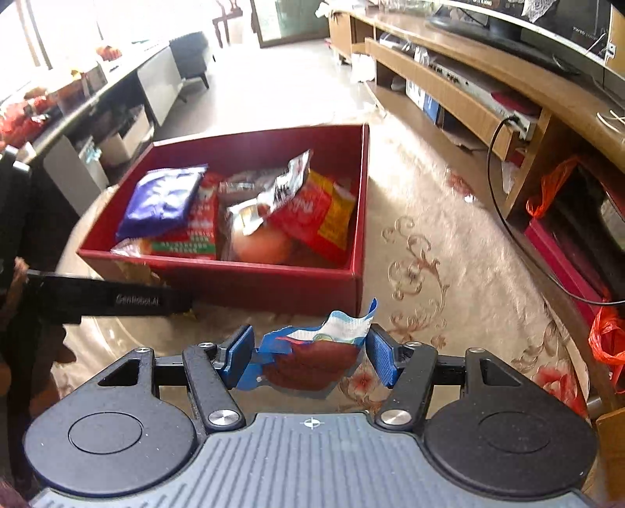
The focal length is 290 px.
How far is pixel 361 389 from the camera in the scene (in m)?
0.200

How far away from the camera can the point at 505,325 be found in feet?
0.674

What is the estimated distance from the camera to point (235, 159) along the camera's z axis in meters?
0.325

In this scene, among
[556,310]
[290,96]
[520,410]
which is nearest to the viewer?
[520,410]

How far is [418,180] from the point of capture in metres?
0.310

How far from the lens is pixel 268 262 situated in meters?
0.249

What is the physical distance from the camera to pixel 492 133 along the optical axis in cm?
35.3

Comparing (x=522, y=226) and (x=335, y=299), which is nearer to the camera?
(x=335, y=299)

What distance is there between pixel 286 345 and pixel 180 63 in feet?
5.782

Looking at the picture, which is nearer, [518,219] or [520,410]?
[520,410]

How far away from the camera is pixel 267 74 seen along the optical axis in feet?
4.731

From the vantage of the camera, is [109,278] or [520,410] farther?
[109,278]

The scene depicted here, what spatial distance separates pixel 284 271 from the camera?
184mm

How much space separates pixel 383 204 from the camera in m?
0.296

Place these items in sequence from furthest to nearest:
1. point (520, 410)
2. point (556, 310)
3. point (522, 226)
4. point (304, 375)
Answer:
point (522, 226) → point (556, 310) → point (304, 375) → point (520, 410)

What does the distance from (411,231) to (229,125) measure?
3.437 feet

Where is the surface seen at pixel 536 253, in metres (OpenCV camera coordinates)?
(0.388, -0.020, 0.392)

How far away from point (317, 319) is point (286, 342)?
0.358 feet

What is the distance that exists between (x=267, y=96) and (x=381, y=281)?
50.41 inches

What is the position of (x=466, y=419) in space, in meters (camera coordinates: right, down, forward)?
(0.034, 0.034, 0.051)

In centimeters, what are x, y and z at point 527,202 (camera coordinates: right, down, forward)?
(36.2, -10.4, 38.3)

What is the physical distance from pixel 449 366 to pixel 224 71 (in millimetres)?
2212

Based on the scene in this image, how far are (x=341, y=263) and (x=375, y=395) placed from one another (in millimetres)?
116
